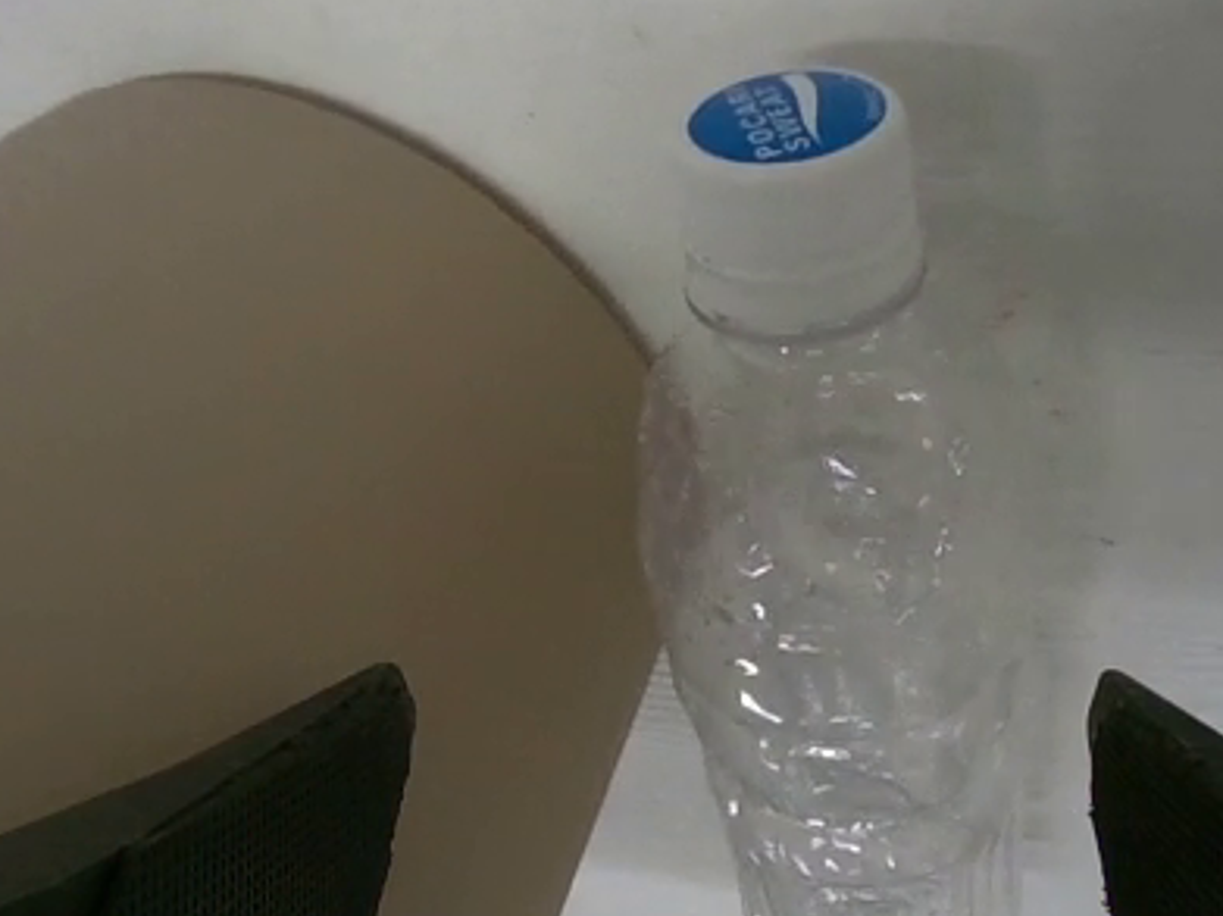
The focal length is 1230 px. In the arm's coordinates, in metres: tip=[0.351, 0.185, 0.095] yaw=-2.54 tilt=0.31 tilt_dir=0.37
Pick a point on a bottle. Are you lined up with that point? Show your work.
Bottle: pixel (821, 520)
Going straight down, the gripper lands at: (832, 496)
Gap right in the image: about -0.002 m
Gap up in the image: about -0.005 m
Image right, in the arm's axes = (cos(yaw), sin(yaw)) = (cos(-2.54), sin(-2.54)) = (-0.824, -0.566)
Image up, in the arm's axes = (-sin(yaw), cos(yaw)) = (0.566, -0.824)
Move = gap right * image right + gap up * image up = -0.002 * (-0.824, -0.566) + (-0.005) * (0.566, -0.824) = (-0.001, 0.005) m
New position = tip + move = (0.351, 0.185) + (-0.001, 0.005) = (0.350, 0.190) m
Distance to move = sqrt((-0.001)^2 + 0.005^2) = 0.005 m
Lined up (within 0.02 m)? 0.005 < 0.02, so yes
